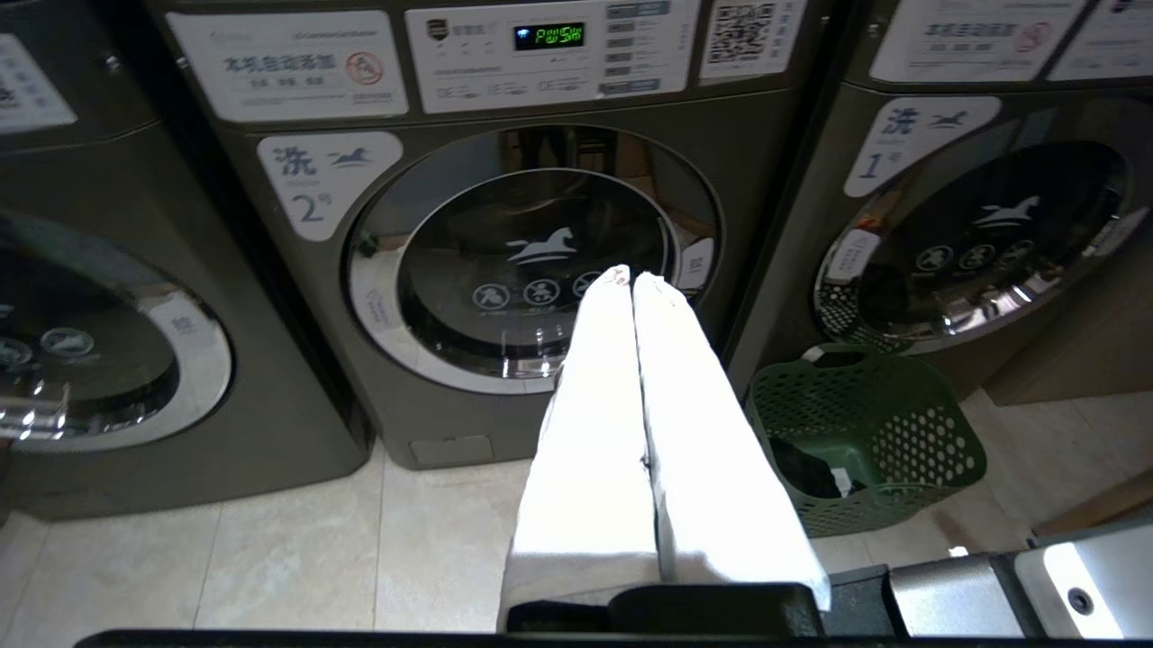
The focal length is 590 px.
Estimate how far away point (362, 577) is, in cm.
114.0
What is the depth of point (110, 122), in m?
0.588
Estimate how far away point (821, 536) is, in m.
1.207
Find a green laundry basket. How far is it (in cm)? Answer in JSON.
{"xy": [865, 433], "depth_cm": 129.1}
